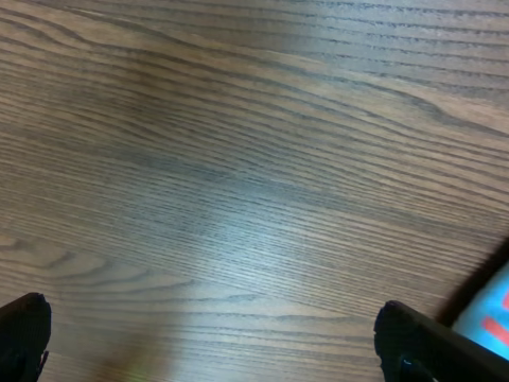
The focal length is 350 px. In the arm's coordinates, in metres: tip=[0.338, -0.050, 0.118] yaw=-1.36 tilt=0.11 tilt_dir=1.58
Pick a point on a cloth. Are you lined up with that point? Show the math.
Cloth: at (505, 322)
Going straight down, the gripper lands at: (235, 160)
Gap right in the image ≈ 0.177 m
Gap up in the image ≈ -0.096 m
Image right, in the arm's axes = (cos(yaw), sin(yaw)) = (cos(-1.36), sin(-1.36)) = (0.209, -0.978)
Image up, in the arm's axes = (-sin(yaw), cos(yaw)) = (0.978, 0.209)
Move = gap right * image right + gap up * image up = 0.177 * (0.209, -0.978) + (-0.096) * (0.978, 0.209) = (-0.057, -0.193) m
New position = tip + move = (0.338, -0.050) + (-0.057, -0.193) = (0.281, -0.243) m
Distance to move = sqrt((-0.057)^2 + (-0.193)^2) = 0.201 m
Lined up (within 0.02 m)? 0.201 >= 0.02, so no
